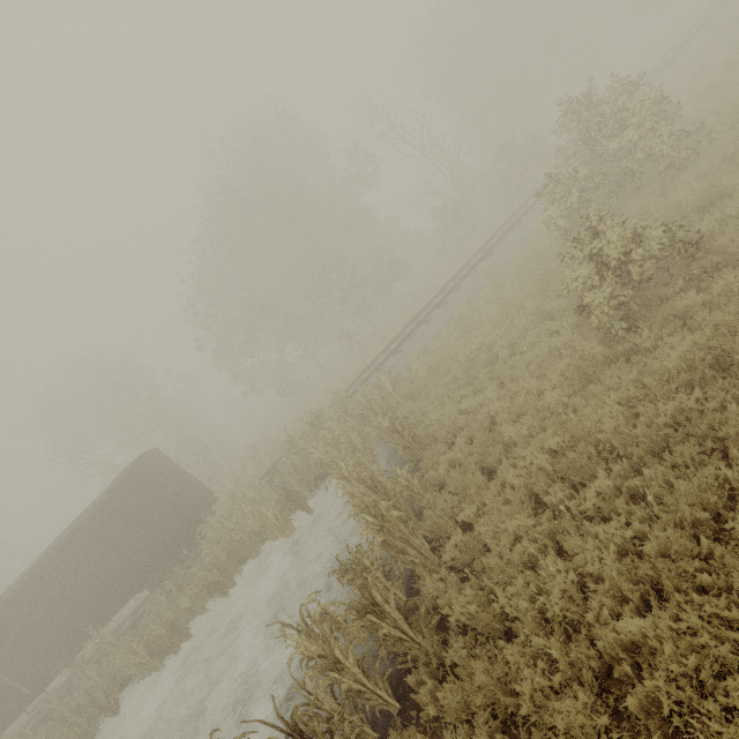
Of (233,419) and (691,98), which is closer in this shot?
(691,98)

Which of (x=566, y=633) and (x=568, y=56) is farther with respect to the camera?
(x=568, y=56)

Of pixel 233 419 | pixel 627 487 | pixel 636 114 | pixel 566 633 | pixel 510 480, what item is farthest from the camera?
pixel 233 419

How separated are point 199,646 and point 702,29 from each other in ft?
114

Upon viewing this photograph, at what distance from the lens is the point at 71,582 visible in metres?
14.9

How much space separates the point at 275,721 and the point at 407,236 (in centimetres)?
3232

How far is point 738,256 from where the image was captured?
19.5 feet

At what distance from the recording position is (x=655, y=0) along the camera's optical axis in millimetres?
25312

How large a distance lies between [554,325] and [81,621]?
20.9m

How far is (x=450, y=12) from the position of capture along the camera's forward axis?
30.7 metres

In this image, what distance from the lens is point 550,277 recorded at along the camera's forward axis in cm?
1168

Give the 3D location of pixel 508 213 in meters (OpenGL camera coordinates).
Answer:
(8.65, 9.73, -22.97)

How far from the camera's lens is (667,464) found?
4785mm

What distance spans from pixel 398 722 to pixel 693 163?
46.5 feet

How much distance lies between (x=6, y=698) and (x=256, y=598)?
1309cm

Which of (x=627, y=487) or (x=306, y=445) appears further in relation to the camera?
(x=306, y=445)

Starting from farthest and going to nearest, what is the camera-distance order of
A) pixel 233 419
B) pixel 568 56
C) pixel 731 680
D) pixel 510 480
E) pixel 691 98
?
pixel 233 419 → pixel 568 56 → pixel 691 98 → pixel 510 480 → pixel 731 680

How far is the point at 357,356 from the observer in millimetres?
25625

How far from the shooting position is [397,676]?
228 inches

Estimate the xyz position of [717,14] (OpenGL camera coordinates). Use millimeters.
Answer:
(17269, 17612, -18328)

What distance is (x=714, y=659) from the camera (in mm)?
3197
